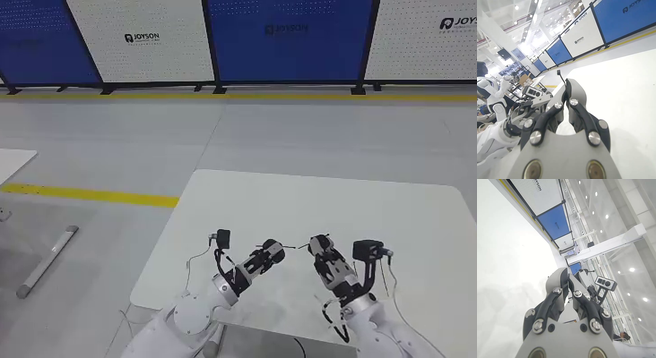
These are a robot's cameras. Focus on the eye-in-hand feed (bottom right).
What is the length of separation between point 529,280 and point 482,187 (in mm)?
306

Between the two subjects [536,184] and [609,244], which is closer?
[536,184]

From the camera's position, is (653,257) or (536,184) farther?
(653,257)

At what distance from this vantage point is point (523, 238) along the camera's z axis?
13.39 inches

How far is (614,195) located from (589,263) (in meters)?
3.237

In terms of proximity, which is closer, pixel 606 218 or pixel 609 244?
pixel 609 244

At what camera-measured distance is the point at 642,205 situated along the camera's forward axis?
2762 millimetres

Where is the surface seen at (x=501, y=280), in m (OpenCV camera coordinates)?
(-0.161, 0.030, 0.187)

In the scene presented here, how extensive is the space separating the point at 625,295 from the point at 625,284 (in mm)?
697

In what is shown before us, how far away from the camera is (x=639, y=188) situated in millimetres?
2771

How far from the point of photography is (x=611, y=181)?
326.9cm

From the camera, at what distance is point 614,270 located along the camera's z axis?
4.360 metres

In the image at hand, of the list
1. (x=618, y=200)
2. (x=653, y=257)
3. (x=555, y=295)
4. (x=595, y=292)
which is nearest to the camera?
(x=555, y=295)

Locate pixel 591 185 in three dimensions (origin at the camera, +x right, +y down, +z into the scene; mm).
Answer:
(1231, -4187, 3948)

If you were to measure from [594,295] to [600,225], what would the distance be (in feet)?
16.865

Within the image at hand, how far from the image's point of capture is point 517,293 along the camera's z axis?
0.705 feet

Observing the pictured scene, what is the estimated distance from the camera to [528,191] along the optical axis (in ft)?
4.376

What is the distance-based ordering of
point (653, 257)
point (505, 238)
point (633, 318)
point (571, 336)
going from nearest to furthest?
point (571, 336)
point (505, 238)
point (653, 257)
point (633, 318)

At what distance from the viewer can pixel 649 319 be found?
3.091m

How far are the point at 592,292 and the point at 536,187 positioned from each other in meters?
1.888

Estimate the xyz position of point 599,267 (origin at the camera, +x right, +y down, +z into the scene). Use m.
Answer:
(2.108, -0.022, 4.744)

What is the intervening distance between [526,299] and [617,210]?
15.445 feet

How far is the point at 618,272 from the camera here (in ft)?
13.678
